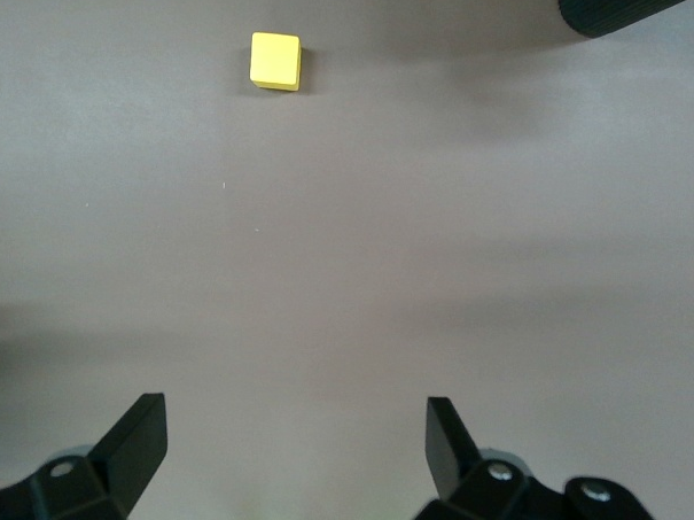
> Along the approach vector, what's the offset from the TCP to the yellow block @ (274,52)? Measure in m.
0.337 meters.
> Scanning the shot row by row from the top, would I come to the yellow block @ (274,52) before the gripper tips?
Yes.
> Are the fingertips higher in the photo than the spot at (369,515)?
Yes.
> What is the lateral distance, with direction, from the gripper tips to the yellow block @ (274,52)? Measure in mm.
Left: 45 millimeters.
